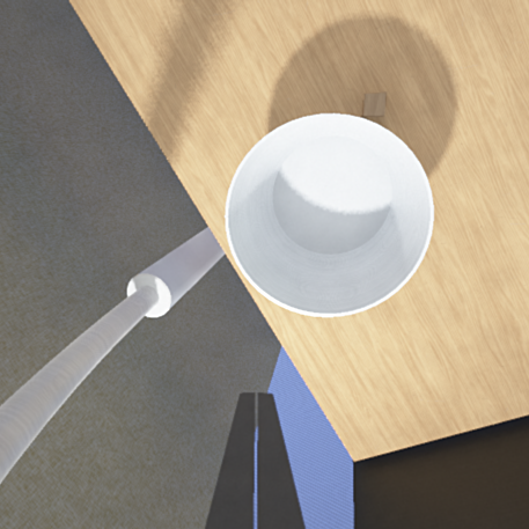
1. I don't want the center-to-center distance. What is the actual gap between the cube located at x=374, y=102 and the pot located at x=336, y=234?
2.5cm
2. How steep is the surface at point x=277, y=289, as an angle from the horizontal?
86°
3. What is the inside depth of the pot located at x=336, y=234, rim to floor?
18.8cm
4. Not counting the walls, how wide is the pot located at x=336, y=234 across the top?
22.5cm
